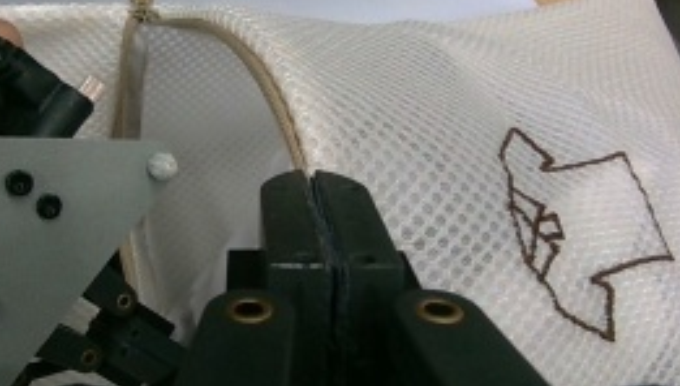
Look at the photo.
(1) What depth would a depth sensor at the camera report for the spot at (x=436, y=361) in meters?
Solution: Close to 0.064 metres.
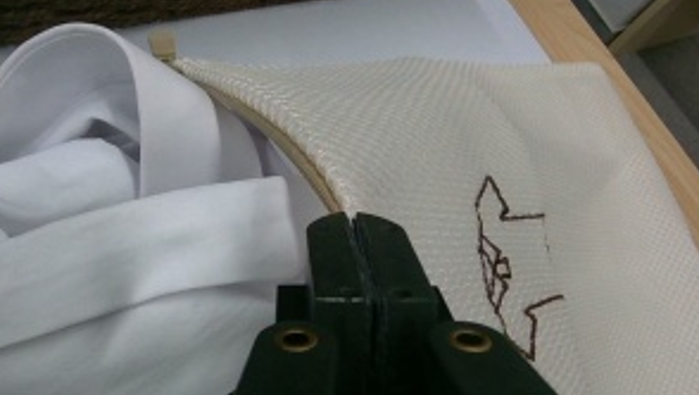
(2) What depth would a depth sensor at the camera report for the spot at (x=683, y=93) in meters?
Solution: Close to 1.479 metres.
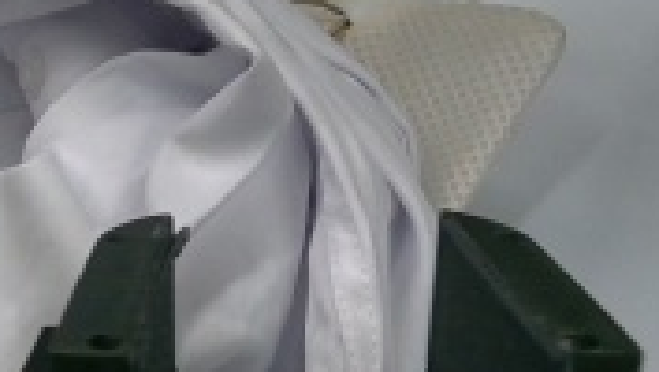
(3) What depth would a depth sensor at the camera report for the spot at (x=523, y=53) in meters?
Solution: Close to 0.258 metres.
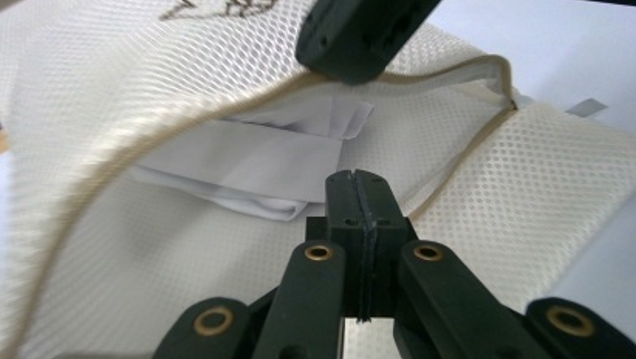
(4) What depth would a depth sensor at the camera report for the spot at (x=253, y=209) in meters?
Solution: Close to 0.193 metres.
